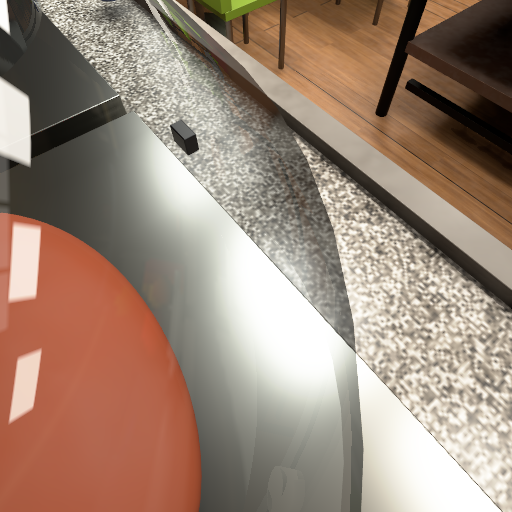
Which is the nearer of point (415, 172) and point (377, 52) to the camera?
point (415, 172)

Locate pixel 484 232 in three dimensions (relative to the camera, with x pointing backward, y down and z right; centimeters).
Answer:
(-45.1, -3.0, 29.2)

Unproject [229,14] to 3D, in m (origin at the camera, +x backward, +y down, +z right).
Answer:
(-1.697, -1.160, -0.127)

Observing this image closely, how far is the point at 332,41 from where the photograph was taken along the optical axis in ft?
7.648

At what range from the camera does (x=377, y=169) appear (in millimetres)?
509

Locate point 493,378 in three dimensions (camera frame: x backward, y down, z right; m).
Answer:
(-0.387, 0.134, 0.260)

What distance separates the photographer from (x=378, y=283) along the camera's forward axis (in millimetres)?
446

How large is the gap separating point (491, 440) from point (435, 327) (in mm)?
121

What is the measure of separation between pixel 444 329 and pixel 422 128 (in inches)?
71.14

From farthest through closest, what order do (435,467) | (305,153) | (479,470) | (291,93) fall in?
(291,93), (305,153), (479,470), (435,467)

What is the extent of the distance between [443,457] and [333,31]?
8.956ft

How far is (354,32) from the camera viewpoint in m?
2.378

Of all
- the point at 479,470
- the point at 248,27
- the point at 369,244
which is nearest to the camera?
the point at 479,470

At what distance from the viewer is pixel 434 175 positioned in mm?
1736

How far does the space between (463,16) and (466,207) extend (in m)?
0.924

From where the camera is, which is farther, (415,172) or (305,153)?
(415,172)

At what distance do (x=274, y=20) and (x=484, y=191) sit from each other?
183.2cm

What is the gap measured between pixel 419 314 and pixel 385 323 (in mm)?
44

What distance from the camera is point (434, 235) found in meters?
0.462

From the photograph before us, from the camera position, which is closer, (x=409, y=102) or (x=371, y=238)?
(x=371, y=238)

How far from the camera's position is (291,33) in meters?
2.390

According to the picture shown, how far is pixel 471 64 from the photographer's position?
150.2cm

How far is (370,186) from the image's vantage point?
0.510 m
